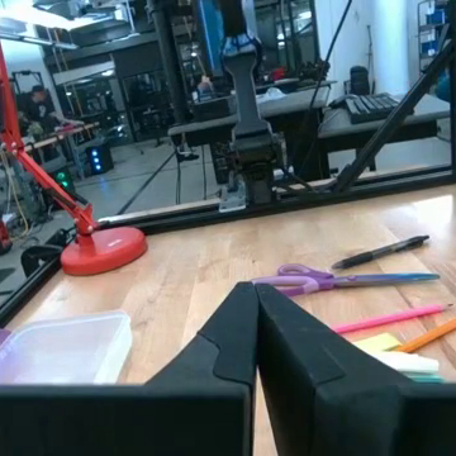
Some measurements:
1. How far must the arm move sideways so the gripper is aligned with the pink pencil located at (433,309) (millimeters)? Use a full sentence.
With respect to the gripper tips, the lateral displacement of the pink pencil located at (433,309) is 194 millimeters right.
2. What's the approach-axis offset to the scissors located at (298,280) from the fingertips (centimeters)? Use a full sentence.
Ignoring sideways offset, the scissors located at (298,280) is ahead of the fingertips along the gripper's axis by 34.2 centimeters.
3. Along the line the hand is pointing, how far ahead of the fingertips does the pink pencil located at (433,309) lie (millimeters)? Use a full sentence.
Measured along the approach axis, the fingertips are short of the pink pencil located at (433,309) by 245 millimeters.
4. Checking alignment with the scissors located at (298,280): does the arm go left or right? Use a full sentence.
The scissors located at (298,280) lies to the gripper's right.
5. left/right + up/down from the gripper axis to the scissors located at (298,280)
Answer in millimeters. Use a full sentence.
To center the scissors located at (298,280) on the tool axis, the gripper moves 83 millimeters right and 166 millimeters down.
